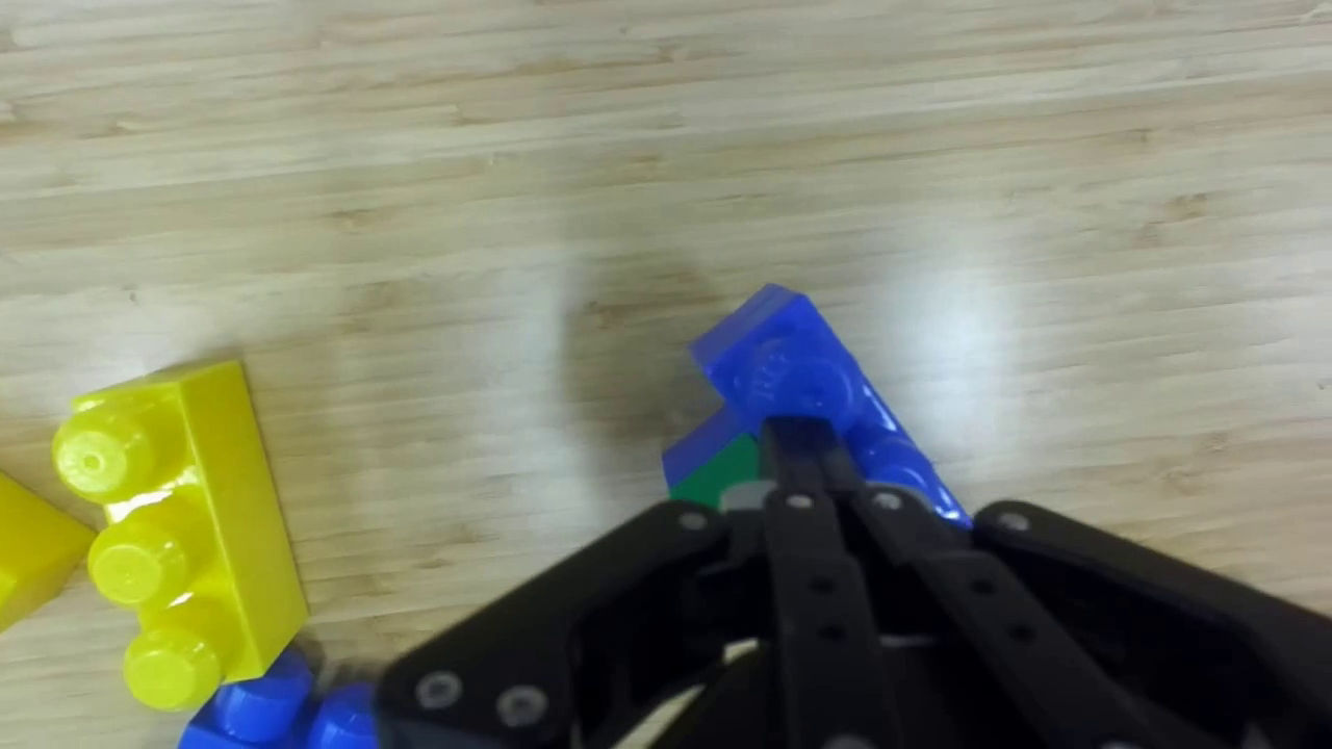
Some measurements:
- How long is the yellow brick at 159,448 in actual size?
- 9.2 cm
